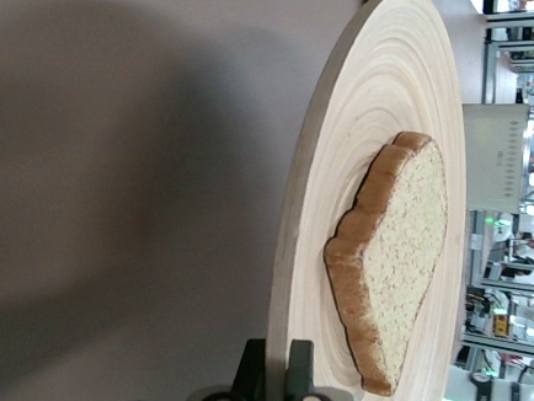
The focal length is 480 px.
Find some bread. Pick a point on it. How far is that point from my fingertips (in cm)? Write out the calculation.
Where the fingertips would meet: pixel (277, 386), depth ≈ 16.4 cm
Bread: pixel (382, 255), depth ≈ 22.0 cm
Forward = object depth - fingertip depth = 22.0 - 16.4 = 5.6 cm
Right of the fingertips ≈ 4.4 cm
Down from the fingertips ≈ -3.9 cm
Distance = √(forward² + right² + down²) = √(5.6² + 4.4² + (-3.9)²) = 8.1 cm
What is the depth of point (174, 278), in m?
0.277
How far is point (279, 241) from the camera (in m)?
0.143
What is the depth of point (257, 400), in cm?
13.0
